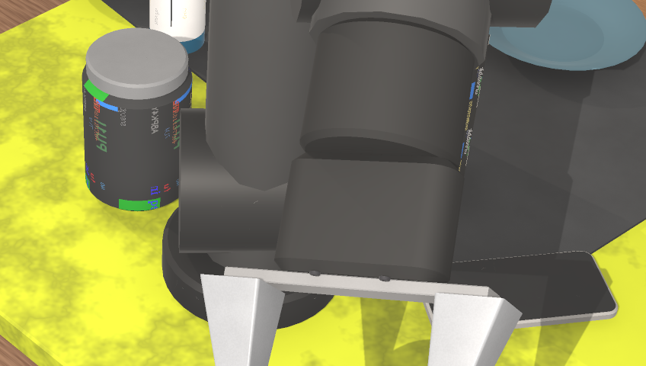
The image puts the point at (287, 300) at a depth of 43.4 inches.
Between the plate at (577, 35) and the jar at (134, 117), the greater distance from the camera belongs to the plate.
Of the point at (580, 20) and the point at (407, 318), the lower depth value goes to the point at (407, 318).
